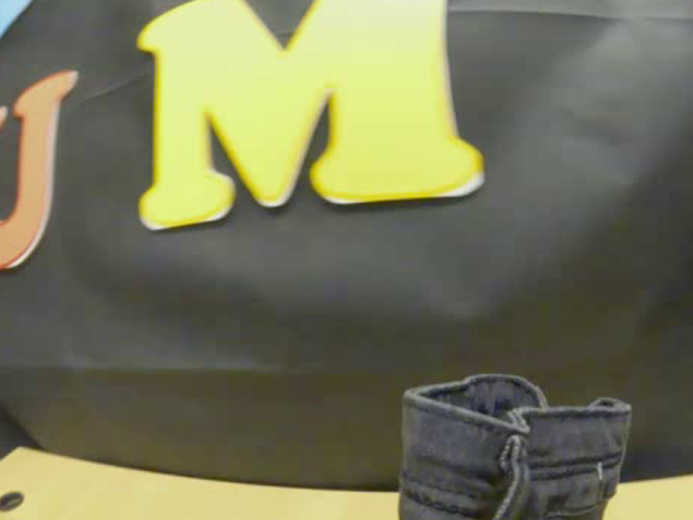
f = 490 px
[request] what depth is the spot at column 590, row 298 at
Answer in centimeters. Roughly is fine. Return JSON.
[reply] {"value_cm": 45}
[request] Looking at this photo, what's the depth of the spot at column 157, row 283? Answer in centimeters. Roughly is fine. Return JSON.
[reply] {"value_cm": 56}
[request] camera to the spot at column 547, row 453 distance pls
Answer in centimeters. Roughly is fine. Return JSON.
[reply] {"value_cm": 11}
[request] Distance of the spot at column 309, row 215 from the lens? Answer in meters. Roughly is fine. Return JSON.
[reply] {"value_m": 0.49}
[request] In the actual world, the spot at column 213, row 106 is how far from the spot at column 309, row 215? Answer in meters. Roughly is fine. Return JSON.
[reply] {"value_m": 0.19}
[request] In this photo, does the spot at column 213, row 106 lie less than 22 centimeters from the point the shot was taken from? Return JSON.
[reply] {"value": false}
